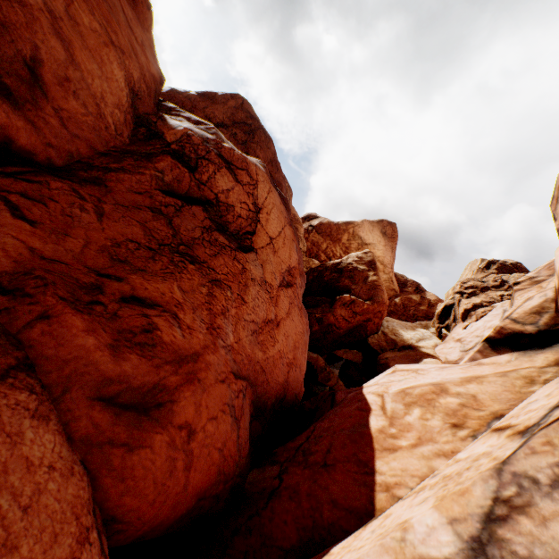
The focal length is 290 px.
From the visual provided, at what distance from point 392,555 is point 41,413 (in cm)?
552

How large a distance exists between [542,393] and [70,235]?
11.1 m

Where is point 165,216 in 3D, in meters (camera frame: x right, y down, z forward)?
(-4.14, -2.30, 10.41)

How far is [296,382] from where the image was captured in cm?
1467

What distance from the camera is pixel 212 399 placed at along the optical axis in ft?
23.2

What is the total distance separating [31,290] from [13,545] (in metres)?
3.80

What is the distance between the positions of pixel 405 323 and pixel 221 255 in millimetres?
31924

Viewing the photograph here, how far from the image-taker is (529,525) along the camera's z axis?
308cm

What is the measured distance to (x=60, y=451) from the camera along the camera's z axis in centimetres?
457

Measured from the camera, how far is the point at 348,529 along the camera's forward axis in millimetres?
6341

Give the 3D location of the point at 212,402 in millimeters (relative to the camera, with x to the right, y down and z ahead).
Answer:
(-1632, 3004, 7026)

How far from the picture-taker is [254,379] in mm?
10818

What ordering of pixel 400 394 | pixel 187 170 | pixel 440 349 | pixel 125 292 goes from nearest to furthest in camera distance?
pixel 125 292 < pixel 400 394 < pixel 187 170 < pixel 440 349

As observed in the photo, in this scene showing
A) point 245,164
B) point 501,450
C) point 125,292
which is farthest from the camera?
point 245,164

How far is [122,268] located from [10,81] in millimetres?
6403

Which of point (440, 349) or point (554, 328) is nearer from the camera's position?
point (554, 328)

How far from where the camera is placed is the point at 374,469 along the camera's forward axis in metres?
7.23

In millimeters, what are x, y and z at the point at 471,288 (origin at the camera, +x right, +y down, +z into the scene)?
(21815, 1036, 32280)

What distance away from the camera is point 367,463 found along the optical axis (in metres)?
7.46

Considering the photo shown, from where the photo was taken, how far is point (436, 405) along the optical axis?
26.9 feet

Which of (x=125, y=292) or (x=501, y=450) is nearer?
(x=501, y=450)

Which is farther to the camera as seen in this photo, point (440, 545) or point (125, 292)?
point (125, 292)

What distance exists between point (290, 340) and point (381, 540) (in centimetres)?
1018
